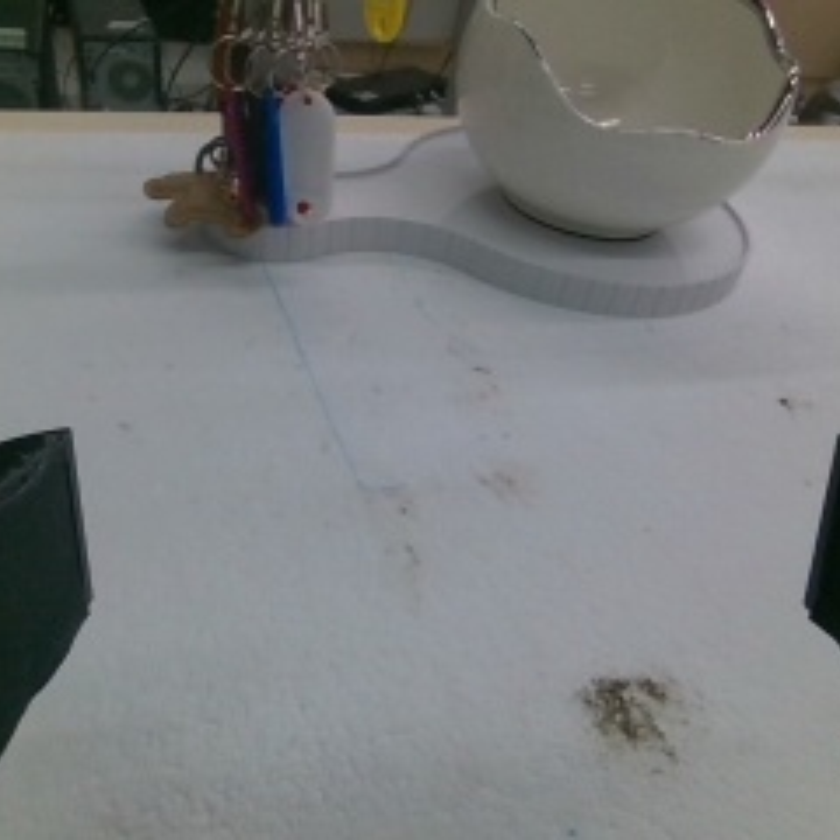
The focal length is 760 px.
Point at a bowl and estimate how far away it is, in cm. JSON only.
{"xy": [624, 96], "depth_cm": 36.5}
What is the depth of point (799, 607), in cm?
20.7
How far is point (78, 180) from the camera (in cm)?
33.7
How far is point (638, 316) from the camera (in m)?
0.309
